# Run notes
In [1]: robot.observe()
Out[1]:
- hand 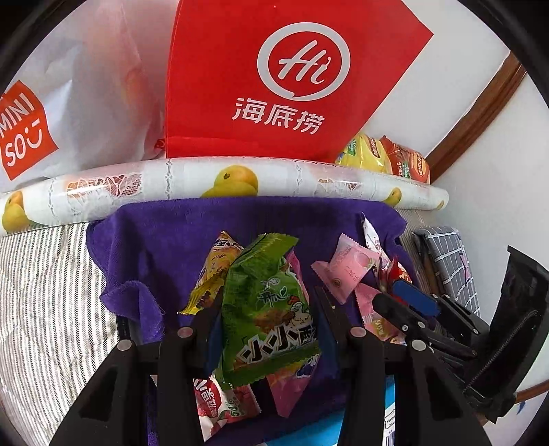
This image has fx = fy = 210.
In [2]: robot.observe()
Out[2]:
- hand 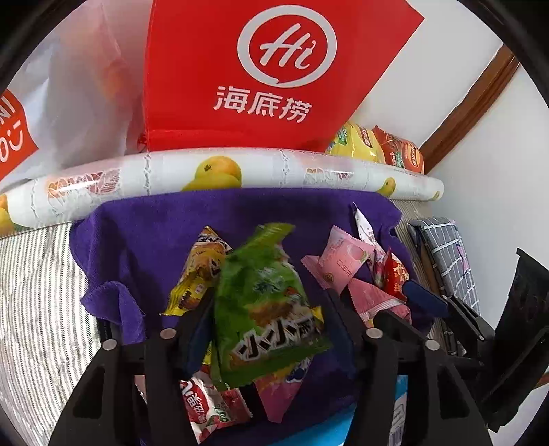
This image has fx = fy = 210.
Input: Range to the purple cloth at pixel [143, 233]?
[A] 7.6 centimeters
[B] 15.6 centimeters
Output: B
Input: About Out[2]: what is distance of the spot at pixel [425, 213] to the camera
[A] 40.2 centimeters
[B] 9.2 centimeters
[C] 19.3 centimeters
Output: A
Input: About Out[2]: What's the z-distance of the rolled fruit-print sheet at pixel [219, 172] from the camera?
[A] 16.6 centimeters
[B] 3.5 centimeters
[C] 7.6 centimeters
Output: A
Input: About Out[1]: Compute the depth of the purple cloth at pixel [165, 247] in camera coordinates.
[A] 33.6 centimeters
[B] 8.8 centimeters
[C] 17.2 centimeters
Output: C
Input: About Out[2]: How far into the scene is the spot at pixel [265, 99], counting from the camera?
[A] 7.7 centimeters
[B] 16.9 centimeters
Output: B
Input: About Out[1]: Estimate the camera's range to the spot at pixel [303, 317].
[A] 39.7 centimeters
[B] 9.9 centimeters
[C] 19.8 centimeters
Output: B
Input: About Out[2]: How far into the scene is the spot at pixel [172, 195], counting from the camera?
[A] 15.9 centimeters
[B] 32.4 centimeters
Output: A
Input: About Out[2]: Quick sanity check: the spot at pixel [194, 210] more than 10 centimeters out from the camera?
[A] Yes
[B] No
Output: A
